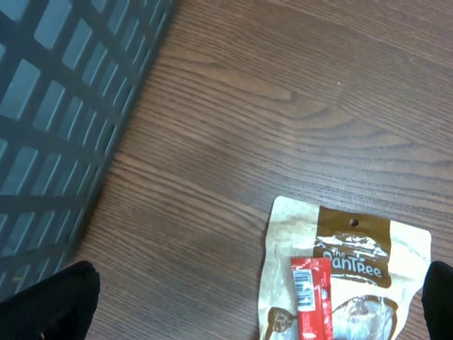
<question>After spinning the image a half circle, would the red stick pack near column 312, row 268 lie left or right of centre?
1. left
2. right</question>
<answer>1. left</answer>
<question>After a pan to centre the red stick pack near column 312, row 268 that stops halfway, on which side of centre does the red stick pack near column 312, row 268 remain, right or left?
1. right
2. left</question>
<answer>1. right</answer>
